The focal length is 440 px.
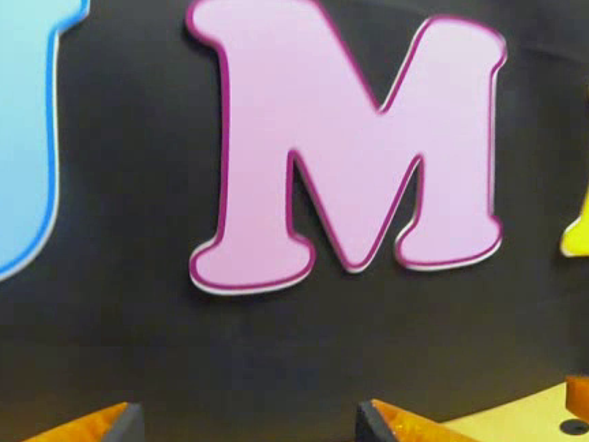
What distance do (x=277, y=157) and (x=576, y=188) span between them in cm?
41.7

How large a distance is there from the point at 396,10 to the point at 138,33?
25.9 centimetres

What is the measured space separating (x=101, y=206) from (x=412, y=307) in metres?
0.34

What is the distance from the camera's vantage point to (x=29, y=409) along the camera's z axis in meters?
0.38

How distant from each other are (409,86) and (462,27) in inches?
4.65

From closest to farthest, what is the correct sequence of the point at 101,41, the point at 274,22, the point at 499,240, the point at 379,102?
1. the point at 101,41
2. the point at 274,22
3. the point at 379,102
4. the point at 499,240

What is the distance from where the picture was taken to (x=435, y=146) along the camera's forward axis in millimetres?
429

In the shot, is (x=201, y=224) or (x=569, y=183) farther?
(x=569, y=183)

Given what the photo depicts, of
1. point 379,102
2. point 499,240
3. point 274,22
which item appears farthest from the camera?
point 499,240

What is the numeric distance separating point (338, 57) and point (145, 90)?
0.18 meters

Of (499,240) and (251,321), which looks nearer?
(251,321)

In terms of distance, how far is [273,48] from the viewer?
1.202 feet

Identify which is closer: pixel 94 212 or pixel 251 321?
pixel 94 212

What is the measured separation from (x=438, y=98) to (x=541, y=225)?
0.23 m

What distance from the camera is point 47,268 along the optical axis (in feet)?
1.13

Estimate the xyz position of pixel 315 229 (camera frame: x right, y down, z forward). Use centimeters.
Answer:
(2.0, 0.9, 40.8)

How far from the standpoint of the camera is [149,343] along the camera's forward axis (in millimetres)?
392

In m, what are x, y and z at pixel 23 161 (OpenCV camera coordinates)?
(-0.229, -0.057, 0.317)

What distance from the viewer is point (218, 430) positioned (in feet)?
1.50

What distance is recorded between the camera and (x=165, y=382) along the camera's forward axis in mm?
412

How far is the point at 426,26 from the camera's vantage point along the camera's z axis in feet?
1.34

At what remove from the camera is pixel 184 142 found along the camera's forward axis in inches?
14.16

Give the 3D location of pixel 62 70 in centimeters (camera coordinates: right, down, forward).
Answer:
(-19.7, -14.8, 31.5)
